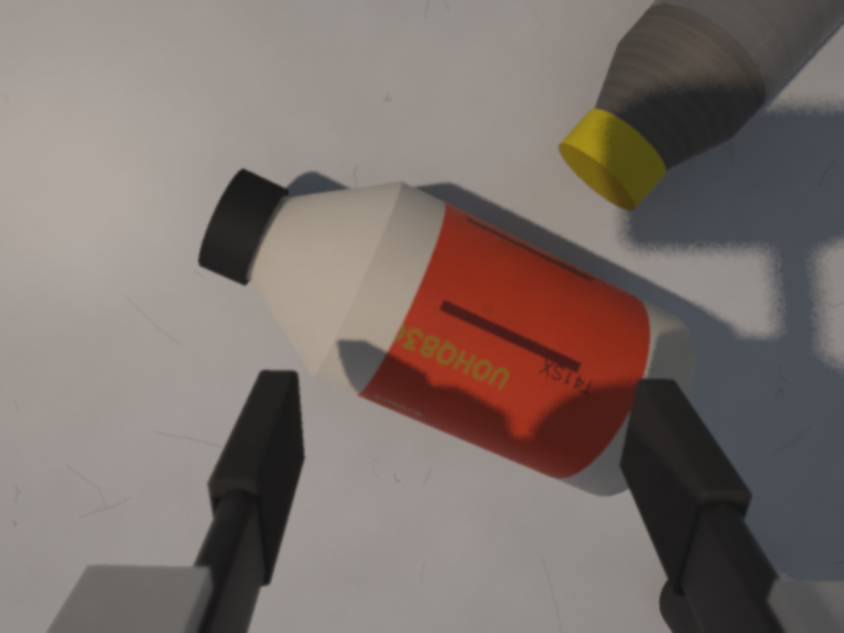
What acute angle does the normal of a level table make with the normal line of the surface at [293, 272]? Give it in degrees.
34 degrees
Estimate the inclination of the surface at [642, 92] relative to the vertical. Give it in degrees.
48 degrees
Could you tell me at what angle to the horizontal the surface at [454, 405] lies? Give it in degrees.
31 degrees
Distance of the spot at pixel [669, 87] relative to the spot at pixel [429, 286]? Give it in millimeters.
86 mm
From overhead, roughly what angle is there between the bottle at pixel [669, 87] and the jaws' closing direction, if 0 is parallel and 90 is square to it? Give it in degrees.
50 degrees
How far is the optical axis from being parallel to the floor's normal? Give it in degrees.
13 degrees
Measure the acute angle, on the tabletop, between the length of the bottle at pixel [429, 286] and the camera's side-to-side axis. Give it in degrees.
26 degrees
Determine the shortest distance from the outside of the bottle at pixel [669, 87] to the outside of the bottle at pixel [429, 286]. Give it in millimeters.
23 mm
